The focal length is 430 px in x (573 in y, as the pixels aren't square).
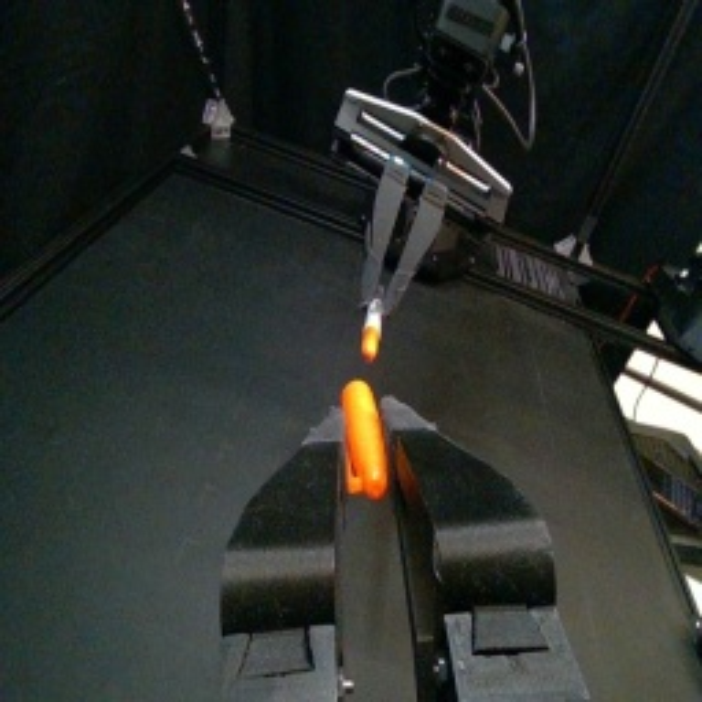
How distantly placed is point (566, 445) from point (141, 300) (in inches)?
21.03

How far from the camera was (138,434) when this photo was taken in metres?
0.40

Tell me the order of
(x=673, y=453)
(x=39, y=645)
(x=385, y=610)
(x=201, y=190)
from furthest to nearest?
(x=673, y=453) → (x=201, y=190) → (x=385, y=610) → (x=39, y=645)

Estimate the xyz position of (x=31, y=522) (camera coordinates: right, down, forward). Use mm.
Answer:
(-250, 98, 332)

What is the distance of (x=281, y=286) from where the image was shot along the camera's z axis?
59.0 centimetres

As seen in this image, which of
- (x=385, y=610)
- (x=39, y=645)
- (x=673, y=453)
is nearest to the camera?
(x=39, y=645)

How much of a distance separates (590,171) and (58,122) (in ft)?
2.86

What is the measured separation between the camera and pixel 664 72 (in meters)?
0.73

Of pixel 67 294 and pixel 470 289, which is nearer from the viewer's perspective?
pixel 67 294

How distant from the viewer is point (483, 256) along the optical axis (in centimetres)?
79.9

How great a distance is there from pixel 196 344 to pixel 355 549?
0.823 ft

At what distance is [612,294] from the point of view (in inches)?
35.87

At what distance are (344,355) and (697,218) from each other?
77.2cm

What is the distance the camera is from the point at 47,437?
378 mm

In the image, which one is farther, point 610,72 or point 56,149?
point 610,72

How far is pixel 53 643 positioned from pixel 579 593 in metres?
0.44

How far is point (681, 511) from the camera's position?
0.77 metres

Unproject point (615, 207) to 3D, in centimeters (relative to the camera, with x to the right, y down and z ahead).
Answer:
(52.7, -22.2, 84.6)

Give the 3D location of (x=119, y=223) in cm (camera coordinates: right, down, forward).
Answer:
(-32.1, -13.8, 59.1)

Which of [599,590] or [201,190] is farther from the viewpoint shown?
[201,190]

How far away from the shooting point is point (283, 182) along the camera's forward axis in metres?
0.79

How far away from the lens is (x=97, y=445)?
38.4cm

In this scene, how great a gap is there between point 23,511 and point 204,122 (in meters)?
0.66
